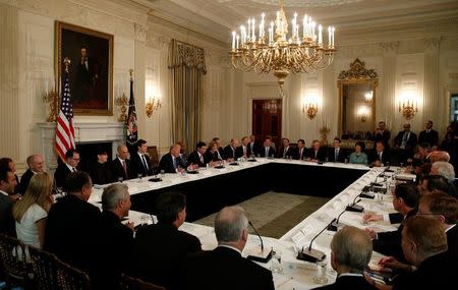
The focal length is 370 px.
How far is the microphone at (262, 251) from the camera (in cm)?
269.6
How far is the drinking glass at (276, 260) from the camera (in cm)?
260.4
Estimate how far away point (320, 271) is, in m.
2.42
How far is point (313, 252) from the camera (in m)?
2.67
